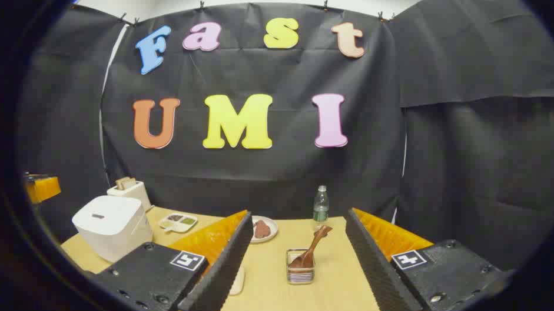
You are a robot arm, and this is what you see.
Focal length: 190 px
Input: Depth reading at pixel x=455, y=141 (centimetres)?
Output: Around 53.8 cm
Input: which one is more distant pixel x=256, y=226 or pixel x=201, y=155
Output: Pixel x=201, y=155
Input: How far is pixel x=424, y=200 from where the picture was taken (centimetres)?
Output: Around 72.8 cm
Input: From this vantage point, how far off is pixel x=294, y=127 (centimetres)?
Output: Around 93.6 cm
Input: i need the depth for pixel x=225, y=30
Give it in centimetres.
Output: Around 84.4 cm
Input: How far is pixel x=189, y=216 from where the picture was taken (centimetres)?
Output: Around 81.5 cm
